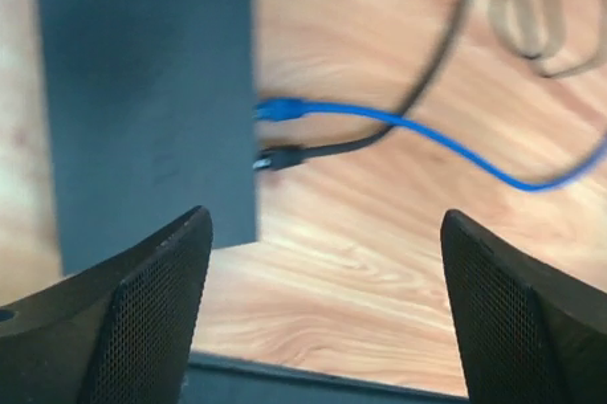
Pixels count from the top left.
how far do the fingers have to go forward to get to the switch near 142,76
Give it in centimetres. That'd be 9.8 cm.
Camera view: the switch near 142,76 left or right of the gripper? I'm going with left.
